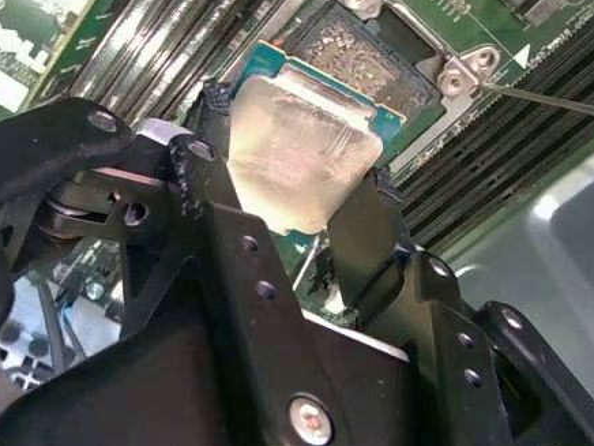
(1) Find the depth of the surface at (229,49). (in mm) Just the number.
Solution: 176
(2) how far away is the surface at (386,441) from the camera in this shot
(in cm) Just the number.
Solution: 7.6
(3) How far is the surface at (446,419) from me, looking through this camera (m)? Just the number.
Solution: 0.078
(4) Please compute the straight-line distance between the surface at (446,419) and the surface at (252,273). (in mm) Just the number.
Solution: 33
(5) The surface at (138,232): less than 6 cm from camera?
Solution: no
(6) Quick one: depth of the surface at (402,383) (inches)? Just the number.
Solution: 3.5
